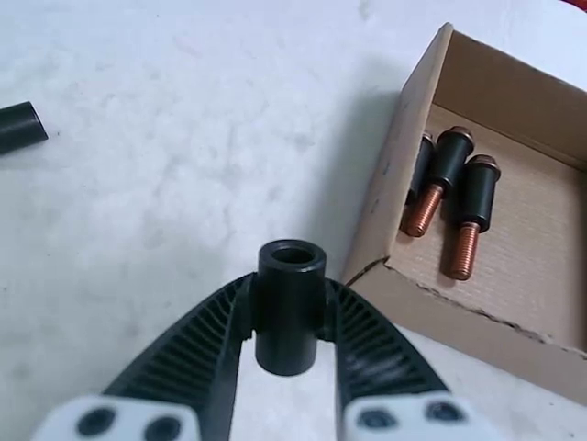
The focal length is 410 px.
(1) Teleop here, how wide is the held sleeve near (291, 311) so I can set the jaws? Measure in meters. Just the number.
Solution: 0.021
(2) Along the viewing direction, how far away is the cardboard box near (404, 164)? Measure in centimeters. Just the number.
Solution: 17.4
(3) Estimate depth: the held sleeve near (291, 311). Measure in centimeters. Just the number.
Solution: 11.7
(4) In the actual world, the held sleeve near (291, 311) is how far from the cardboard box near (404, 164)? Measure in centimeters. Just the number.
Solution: 8.8
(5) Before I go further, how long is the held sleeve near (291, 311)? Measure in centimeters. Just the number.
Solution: 4.1
